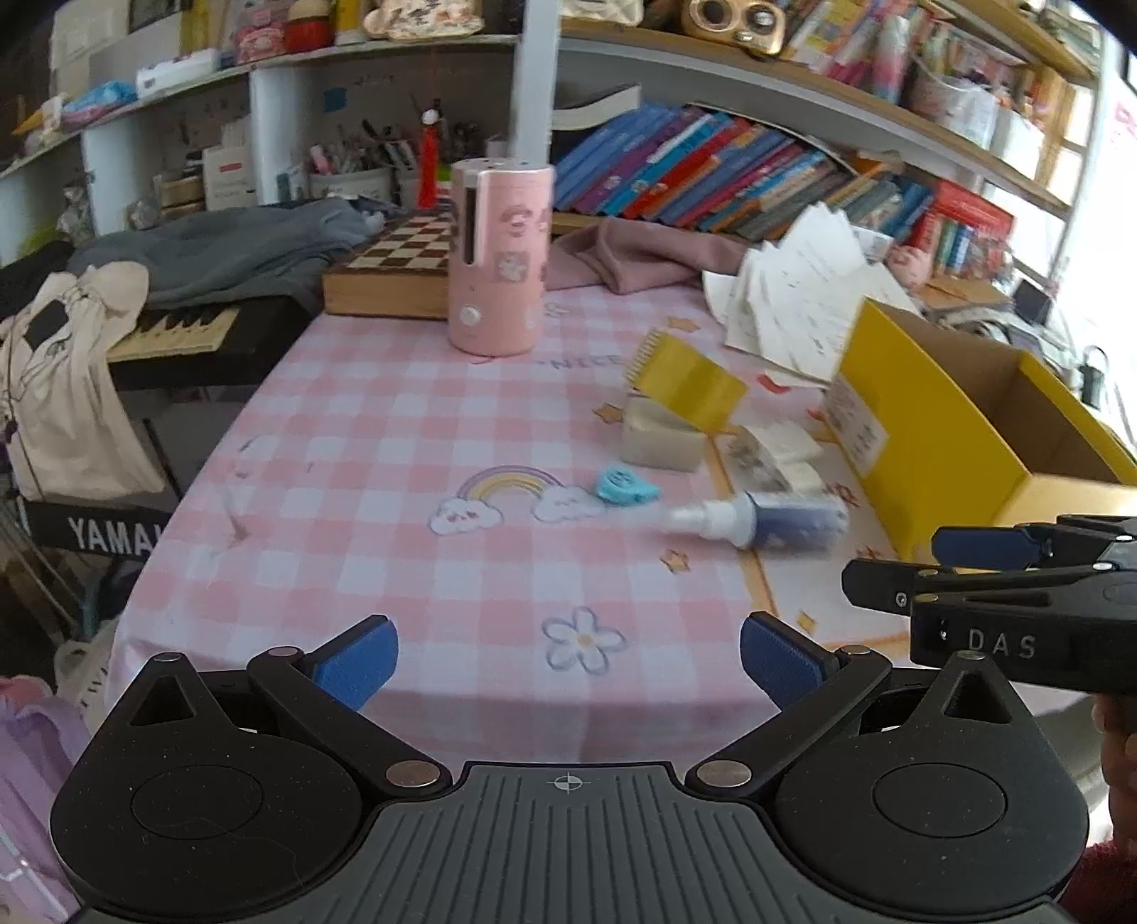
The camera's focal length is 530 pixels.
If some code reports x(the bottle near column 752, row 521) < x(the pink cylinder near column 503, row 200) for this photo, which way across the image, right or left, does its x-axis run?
Left
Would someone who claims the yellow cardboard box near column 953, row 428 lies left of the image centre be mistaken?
Yes
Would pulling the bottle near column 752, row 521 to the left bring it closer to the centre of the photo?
Yes
